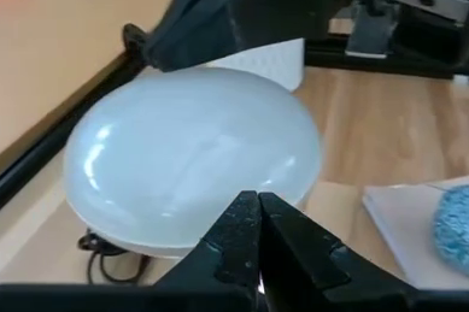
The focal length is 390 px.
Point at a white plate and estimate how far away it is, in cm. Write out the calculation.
Location: (199, 134)
Opposite edges: (72, 207), (299, 103)
Apparent span = sqrt((299 - 72)**2 + (207 - 103)**2) = 250 px
Real span ~ 9.9 cm
Distance from the camera = focal length * real span / apparent span = 390 * 9.9 / 250 = 15.4 cm
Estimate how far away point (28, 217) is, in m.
0.35
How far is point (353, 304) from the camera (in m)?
0.05
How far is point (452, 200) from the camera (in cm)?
26.6
